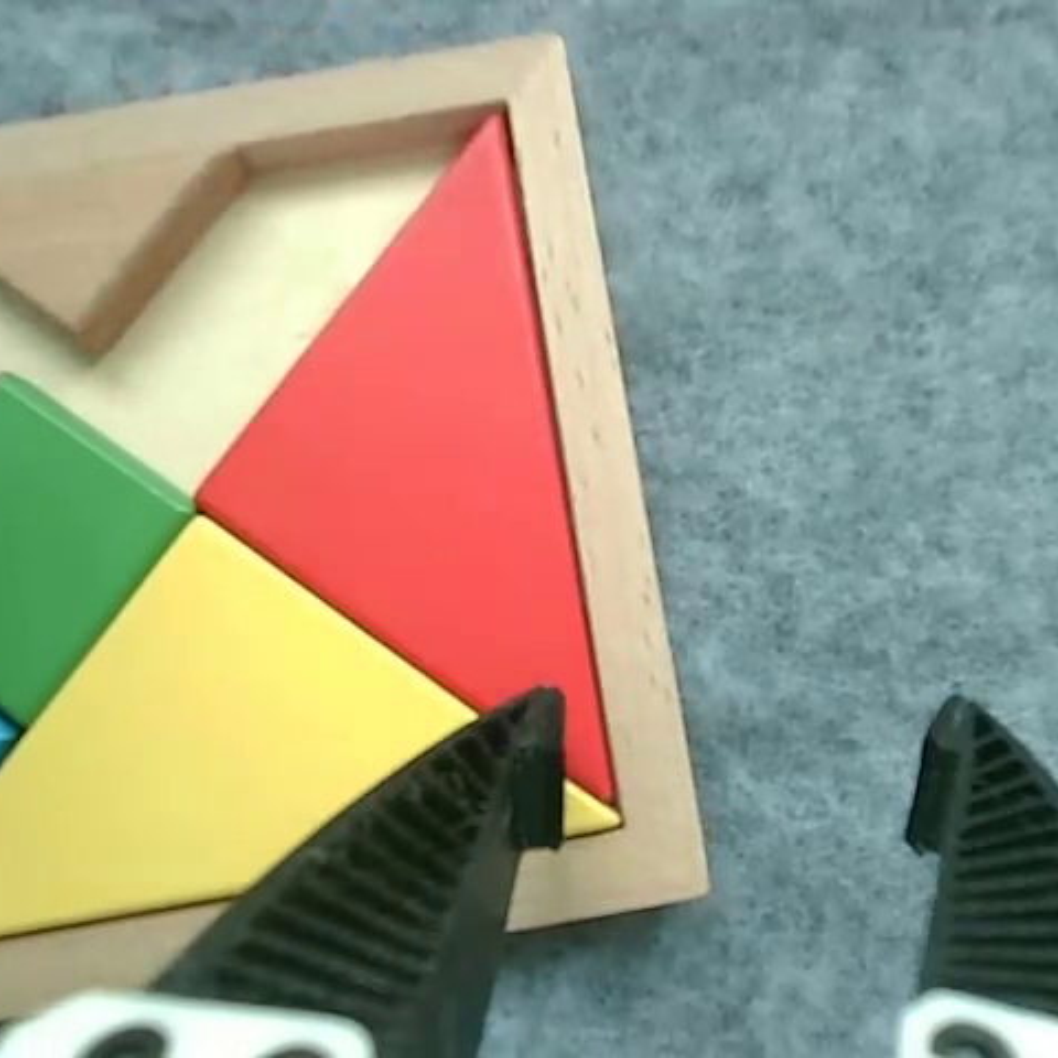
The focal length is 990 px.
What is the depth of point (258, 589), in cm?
13.2
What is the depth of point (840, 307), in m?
0.148
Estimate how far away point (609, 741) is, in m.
0.130
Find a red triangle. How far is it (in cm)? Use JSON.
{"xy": [397, 472], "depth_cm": 13.5}
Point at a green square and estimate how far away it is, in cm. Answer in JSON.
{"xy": [31, 523], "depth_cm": 13.3}
